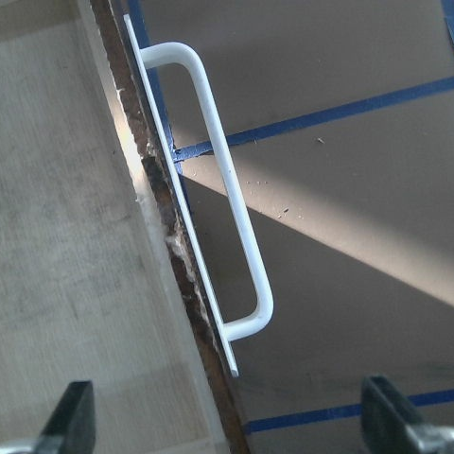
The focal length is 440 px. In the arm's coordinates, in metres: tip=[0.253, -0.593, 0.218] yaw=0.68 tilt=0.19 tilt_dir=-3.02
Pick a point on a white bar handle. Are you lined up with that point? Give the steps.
White bar handle: pixel (167, 52)
Where the gripper would land: (238, 335)
Offset right in the picture ≈ -0.034 m
Offset up in the picture ≈ 0.151 m
Picture right, in the arm's axes = (cos(yaw), sin(yaw)) = (cos(0.68), sin(0.68)) = (0.778, 0.629)
Picture up, in the arm's axes = (-sin(yaw), cos(yaw)) = (-0.629, 0.778)
Move = offset right × picture right + offset up × picture up = -0.034 × (0.778, 0.629) + 0.151 × (-0.629, 0.778) = (-0.121, 0.096) m
New position = tip + move = (0.253, -0.593) + (-0.121, 0.096) = (0.132, -0.497) m
Distance to move = √((-0.121)² + 0.096²) = 0.154 m
Lined up (within 0.02 m)? 0.154 ≥ 0.02, so no
